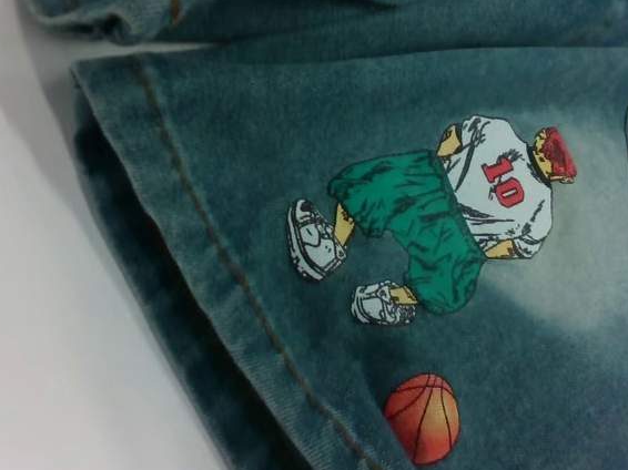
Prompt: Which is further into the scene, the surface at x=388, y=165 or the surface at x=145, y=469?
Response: The surface at x=388, y=165.

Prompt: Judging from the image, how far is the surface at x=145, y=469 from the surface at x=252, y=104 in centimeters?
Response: 10.4 centimeters.

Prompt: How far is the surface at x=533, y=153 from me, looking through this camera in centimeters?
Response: 29.0 centimeters.

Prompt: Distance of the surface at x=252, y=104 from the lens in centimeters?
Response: 19.9 centimeters.

